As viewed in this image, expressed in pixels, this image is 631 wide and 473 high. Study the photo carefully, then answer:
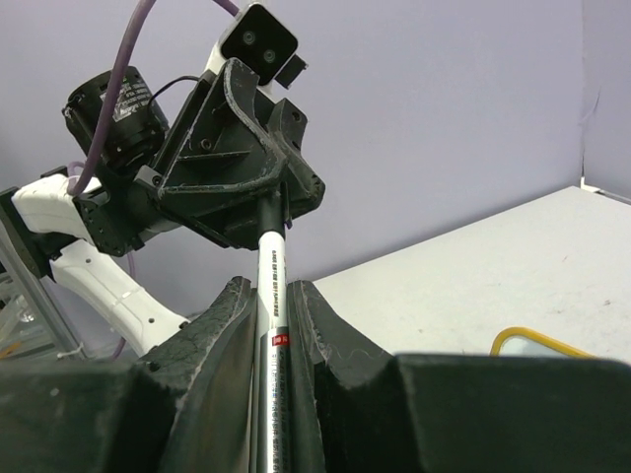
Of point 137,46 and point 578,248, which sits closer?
point 137,46

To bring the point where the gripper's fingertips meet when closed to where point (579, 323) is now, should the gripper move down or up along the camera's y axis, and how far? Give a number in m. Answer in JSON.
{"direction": "down", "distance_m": 0.093}

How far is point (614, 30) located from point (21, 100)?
3.012 ft

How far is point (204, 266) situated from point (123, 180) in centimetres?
46.3

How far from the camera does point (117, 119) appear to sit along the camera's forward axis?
0.279 metres

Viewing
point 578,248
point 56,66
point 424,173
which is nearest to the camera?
point 56,66

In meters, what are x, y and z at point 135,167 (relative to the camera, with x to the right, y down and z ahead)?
(-0.132, -0.051, 0.303)

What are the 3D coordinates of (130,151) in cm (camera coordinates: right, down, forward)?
(-13.0, -6.0, 29.1)

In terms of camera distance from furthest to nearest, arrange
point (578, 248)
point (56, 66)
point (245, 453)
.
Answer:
point (578, 248), point (56, 66), point (245, 453)

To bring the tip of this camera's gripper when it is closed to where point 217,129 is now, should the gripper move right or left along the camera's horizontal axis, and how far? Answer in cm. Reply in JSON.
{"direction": "left", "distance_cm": 3.9}

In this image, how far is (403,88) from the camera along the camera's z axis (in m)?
0.727

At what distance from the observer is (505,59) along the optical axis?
75.3 cm

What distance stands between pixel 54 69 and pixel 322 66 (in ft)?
1.295

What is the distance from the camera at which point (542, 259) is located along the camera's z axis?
0.706m

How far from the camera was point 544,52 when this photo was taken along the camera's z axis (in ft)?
2.517

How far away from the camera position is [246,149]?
201 mm

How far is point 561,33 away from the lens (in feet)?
2.497

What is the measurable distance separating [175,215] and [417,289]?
1.802 feet

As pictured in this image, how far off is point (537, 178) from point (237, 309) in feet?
2.933

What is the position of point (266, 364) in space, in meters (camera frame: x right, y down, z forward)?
(-0.013, 0.033, 0.110)

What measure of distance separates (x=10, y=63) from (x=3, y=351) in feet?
1.995

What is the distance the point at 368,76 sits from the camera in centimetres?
70.3

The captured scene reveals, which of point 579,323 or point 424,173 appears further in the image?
point 424,173

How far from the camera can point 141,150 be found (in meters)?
0.294

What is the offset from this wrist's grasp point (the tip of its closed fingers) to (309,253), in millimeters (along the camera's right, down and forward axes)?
(2, 14, 655)

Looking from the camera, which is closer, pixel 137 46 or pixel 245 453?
pixel 245 453

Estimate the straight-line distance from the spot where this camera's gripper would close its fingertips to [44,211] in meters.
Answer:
0.408
